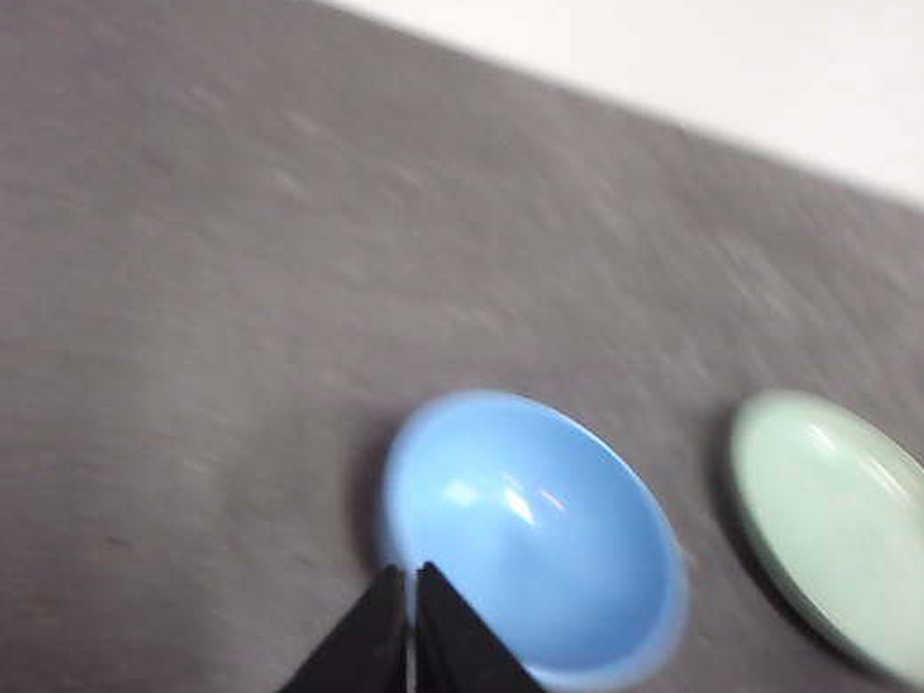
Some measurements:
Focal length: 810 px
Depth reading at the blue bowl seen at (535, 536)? 38.7 cm
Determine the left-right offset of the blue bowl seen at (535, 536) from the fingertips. right 5.8 cm
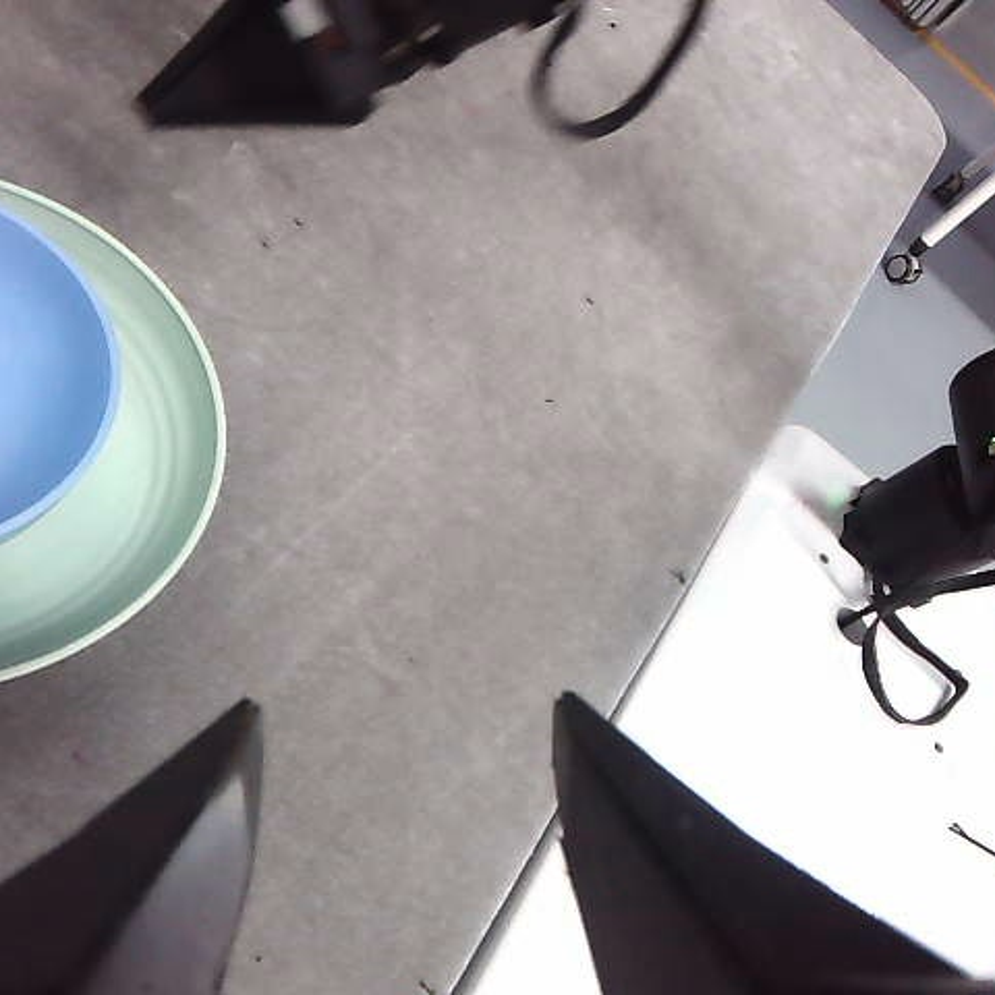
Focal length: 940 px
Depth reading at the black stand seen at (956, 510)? 44.2 cm
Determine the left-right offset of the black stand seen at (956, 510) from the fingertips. right 25.3 cm
